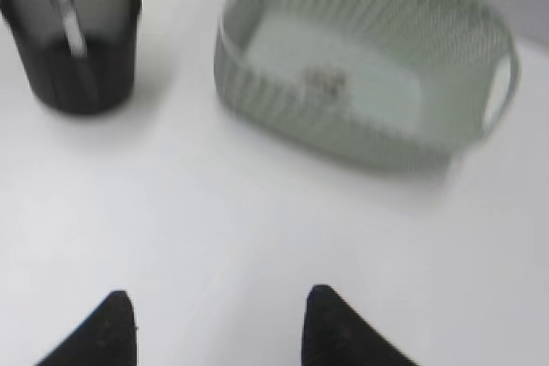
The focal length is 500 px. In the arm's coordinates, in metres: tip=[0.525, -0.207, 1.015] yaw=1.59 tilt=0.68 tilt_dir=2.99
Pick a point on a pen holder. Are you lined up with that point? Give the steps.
Pen holder: at (75, 83)
Going straight down, the gripper lands at: (170, 339)
Gap right in the picture ≈ -0.068 m
Gap up in the picture ≈ 0.164 m
Picture right, in the arm's axes = (cos(yaw), sin(yaw)) = (cos(1.59), sin(1.59)) = (-0.019, 1.000)
Picture up, in the arm's axes = (-sin(yaw), cos(yaw)) = (-1.000, -0.019)
Move = gap right · picture right + gap up · picture up = -0.068 · (-0.019, 1.000) + 0.164 · (-1.000, -0.019) = (-0.163, -0.071) m
Target = tip + move = (0.525, -0.207) + (-0.163, -0.071) = (0.362, -0.278) m
Distance to move = √((-0.163)² + (-0.071)²) = 0.178 m
Lined up (within 0.02 m)? 0.178 ≥ 0.02, so no
